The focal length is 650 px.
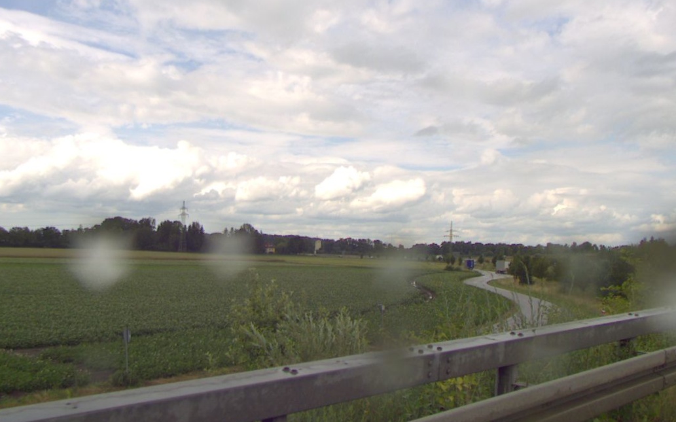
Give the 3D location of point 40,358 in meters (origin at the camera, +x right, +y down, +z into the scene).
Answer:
(-14.02, 6.69, 28.95)

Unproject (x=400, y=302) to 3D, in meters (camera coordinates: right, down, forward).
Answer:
(6.80, 9.96, 73.97)

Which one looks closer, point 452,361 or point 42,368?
point 452,361

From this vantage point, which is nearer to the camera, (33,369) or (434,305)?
(33,369)

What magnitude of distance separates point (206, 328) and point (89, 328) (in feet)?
26.6

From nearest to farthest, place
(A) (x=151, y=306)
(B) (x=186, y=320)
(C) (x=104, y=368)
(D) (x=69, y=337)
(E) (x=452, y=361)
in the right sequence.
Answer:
(E) (x=452, y=361)
(C) (x=104, y=368)
(D) (x=69, y=337)
(B) (x=186, y=320)
(A) (x=151, y=306)

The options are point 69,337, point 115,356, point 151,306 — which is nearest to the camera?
point 115,356

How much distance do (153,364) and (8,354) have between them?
6.98 metres

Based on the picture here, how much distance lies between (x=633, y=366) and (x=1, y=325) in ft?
136

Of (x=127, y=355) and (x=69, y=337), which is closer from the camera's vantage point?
(x=127, y=355)

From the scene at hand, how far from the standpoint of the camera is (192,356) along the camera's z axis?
3165cm

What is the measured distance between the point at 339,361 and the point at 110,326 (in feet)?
56.0

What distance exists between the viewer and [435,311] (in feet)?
197

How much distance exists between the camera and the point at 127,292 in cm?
7258

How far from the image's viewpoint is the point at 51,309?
5195cm

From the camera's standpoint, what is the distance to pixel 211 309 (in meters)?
58.3

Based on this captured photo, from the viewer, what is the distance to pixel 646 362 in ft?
33.5

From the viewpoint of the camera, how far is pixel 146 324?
1746 inches

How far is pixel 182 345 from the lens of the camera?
3583cm

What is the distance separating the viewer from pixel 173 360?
100ft

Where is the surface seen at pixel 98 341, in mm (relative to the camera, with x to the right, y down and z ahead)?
(-15149, 7919, 39292)

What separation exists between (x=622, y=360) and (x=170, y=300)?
56.9m

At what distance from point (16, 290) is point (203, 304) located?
87.4 feet
